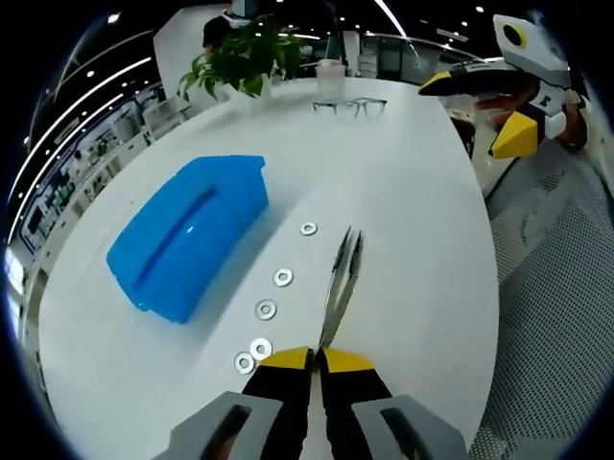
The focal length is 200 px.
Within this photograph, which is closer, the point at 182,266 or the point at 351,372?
the point at 351,372

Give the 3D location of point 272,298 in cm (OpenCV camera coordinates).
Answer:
(-3.5, 3.7, 14.7)

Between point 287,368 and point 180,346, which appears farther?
point 180,346

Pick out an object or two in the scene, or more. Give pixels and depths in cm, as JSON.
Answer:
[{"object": "container", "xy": [183, 244], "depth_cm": 11.9}]

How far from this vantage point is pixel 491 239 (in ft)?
0.53

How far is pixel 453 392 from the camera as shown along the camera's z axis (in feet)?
0.30

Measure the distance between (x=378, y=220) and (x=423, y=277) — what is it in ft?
0.23

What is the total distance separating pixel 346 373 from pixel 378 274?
91mm

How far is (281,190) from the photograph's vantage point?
22.5 centimetres

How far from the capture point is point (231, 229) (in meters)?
0.17

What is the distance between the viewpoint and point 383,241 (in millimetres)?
171

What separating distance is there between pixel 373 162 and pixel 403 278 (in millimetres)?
175

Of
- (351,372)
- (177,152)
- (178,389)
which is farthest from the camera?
(177,152)

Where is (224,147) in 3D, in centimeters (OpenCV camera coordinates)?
(-19.2, -20.7, 33.9)

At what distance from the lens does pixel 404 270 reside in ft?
0.50

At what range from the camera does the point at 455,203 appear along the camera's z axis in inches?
7.74

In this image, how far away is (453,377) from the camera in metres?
0.10

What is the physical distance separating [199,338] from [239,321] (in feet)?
0.13
